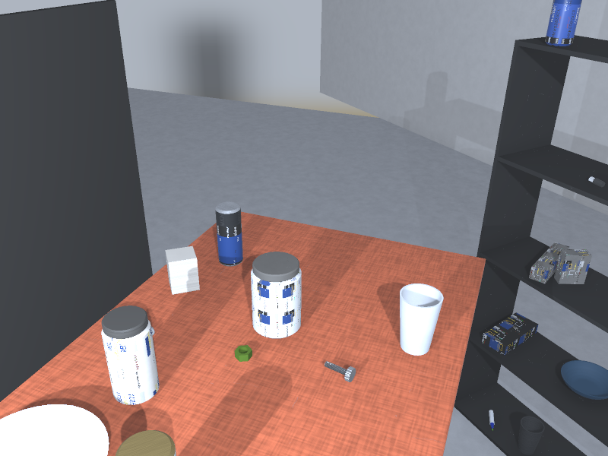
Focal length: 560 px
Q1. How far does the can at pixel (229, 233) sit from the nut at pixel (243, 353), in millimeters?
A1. 298 millimeters

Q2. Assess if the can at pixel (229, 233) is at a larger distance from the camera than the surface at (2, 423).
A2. Yes

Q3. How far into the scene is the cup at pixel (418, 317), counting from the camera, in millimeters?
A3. 915 millimeters

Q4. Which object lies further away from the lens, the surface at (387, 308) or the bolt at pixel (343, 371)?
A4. The surface at (387, 308)

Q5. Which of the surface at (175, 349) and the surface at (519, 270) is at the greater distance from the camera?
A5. The surface at (519, 270)

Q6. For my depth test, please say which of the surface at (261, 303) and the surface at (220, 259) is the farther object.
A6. The surface at (220, 259)

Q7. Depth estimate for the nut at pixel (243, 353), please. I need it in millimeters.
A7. 961 millimeters

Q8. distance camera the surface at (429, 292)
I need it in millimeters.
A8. 961 millimeters

